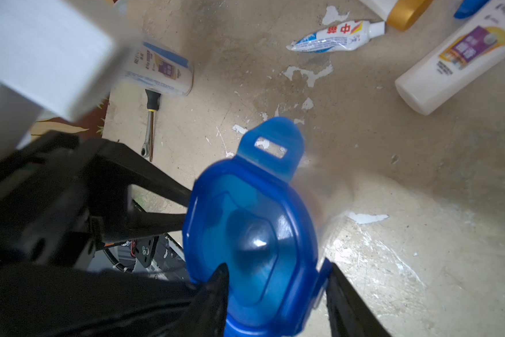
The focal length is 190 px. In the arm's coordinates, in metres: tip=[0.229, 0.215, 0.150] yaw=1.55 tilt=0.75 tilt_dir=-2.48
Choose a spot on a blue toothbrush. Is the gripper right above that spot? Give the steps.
Blue toothbrush: at (472, 3)
Going straight down, the gripper lands at: (275, 274)
Offset right in the image ≈ 0.113 m
Offset up in the image ≈ 0.179 m
Image right, in the arm's axes = (cos(yaw), sin(yaw)) = (cos(1.55), sin(1.55)) = (0.021, 1.000)
Image up, in the arm's axes = (-sin(yaw), cos(yaw)) = (-1.000, 0.021)
Move = offset right × image right + offset up × image up = 0.113 × (0.021, 1.000) + 0.179 × (-1.000, 0.021) = (-0.177, 0.117) m
Goal = tip + move = (0.229, 0.215) + (-0.177, 0.117) = (0.052, 0.332) m
Length of the move = √((-0.177)² + 0.117²) = 0.212 m
Lined up (within 0.02 m)? 0.212 ≥ 0.02, so no
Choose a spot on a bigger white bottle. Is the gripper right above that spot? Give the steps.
Bigger white bottle: at (466, 51)
Going straight down, the gripper lands at: (275, 274)
Offset right in the image ≈ 0.103 m
Offset up in the image ≈ 0.136 m
Image right, in the arm's axes = (cos(yaw), sin(yaw)) = (cos(1.55), sin(1.55)) = (0.021, 1.000)
Image up, in the arm's axes = (-sin(yaw), cos(yaw)) = (-1.000, 0.021)
Move = offset right × image right + offset up × image up = 0.103 × (0.021, 1.000) + 0.136 × (-1.000, 0.021) = (-0.134, 0.106) m
Goal = tip + move = (0.229, 0.215) + (-0.134, 0.106) = (0.095, 0.321) m
Length of the move = √((-0.134)² + 0.106²) = 0.171 m
Lined up (within 0.02 m)? 0.171 ≥ 0.02, so no
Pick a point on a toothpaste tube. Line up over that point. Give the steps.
Toothpaste tube: at (334, 36)
Going straight down, the gripper lands at: (275, 274)
Offset right in the image ≈ 0.004 m
Offset up in the image ≈ 0.189 m
Image right, in the arm's axes = (cos(yaw), sin(yaw)) = (cos(1.55), sin(1.55)) = (0.021, 1.000)
Image up, in the arm's axes = (-sin(yaw), cos(yaw)) = (-1.000, 0.021)
Move = offset right × image right + offset up × image up = 0.004 × (0.021, 1.000) + 0.189 × (-1.000, 0.021) = (-0.189, 0.008) m
Goal = tip + move = (0.229, 0.215) + (-0.189, 0.008) = (0.040, 0.223) m
Length of the move = √((-0.189)² + 0.008²) = 0.189 m
Lined up to begin with (within 0.02 m)? 0.189 ≥ 0.02, so no
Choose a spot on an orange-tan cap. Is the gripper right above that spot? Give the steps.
Orange-tan cap: at (397, 7)
Going straight down, the gripper lands at: (275, 274)
Offset right in the image ≈ 0.061 m
Offset up in the image ≈ 0.191 m
Image right, in the arm's axes = (cos(yaw), sin(yaw)) = (cos(1.55), sin(1.55)) = (0.021, 1.000)
Image up, in the arm's axes = (-sin(yaw), cos(yaw)) = (-1.000, 0.021)
Move = offset right × image right + offset up × image up = 0.061 × (0.021, 1.000) + 0.191 × (-1.000, 0.021) = (-0.190, 0.065) m
Goal = tip + move = (0.229, 0.215) + (-0.190, 0.065) = (0.039, 0.280) m
Length of the move = √((-0.190)² + 0.065²) = 0.201 m
Lined up (within 0.02 m)? 0.201 ≥ 0.02, so no
